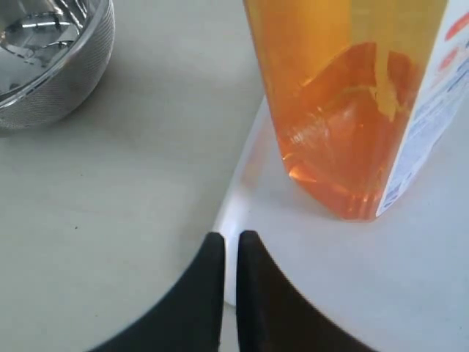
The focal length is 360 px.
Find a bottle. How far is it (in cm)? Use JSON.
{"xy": [365, 131], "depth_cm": 14.8}
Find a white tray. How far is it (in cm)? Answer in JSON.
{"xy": [388, 278], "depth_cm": 22.7}
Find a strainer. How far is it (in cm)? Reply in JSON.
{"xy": [56, 42], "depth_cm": 34.7}
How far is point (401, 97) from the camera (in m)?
0.12
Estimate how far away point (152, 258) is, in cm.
26.6
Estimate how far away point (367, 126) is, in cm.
14.4
